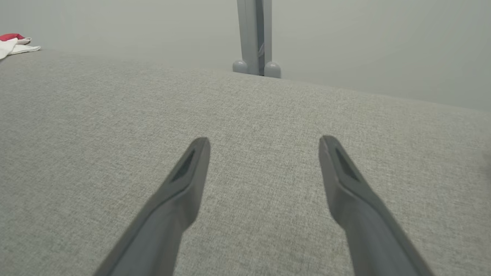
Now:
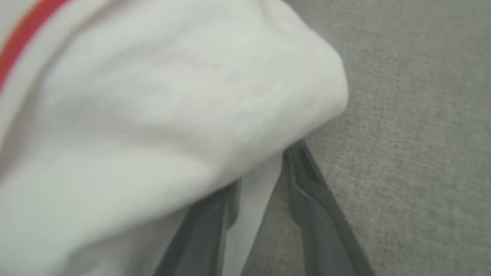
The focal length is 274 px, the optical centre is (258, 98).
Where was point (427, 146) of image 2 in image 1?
[294, 218]
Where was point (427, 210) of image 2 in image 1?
[287, 255]
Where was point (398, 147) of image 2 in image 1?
[276, 219]
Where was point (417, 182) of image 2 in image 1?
[284, 239]
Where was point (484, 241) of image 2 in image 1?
[319, 272]
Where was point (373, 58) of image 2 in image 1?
[272, 166]
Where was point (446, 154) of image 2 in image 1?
[305, 222]
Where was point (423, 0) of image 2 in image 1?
[311, 129]
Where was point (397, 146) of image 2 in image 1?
[276, 218]
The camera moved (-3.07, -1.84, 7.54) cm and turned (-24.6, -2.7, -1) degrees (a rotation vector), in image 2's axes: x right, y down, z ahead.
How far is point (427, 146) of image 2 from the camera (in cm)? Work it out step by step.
Same point in image 1: (294, 218)
Lens distortion: small
Corrected for the turn = (294, 218) rotated by (24.6, 2.7, 1) degrees = (303, 94)
Disparity in x = 303 - 427 = -124 px
Pixels from centre = 303 - 258 = 45 px
Depth = (focal length * move right - pixels from centre * move ahead) / disparity = (274 * (-3.07) - 45 * 7.54) / (-124) = (-841.18 - 339.3) / (-124) = -1180.48 / (-124) = 9.5 cm
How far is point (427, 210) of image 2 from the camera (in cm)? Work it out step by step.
Same point in image 1: (287, 255)
Lens distortion: small
Corrected for the turn = (287, 255) rotated by (24.6, 2.7, 1) degrees = (294, 124)
Disparity in x = 294 - 427 = -133 px
Pixels from centre = 294 - 258 = 36 px
Depth = (focal length * move right - pixels from centre * move ahead) / disparity = (274 * (-3.07) - 36 * 7.54) / (-133) = (-841.18 - 271.44) / (-133) = -1112.62 / (-133) = 8.4 cm
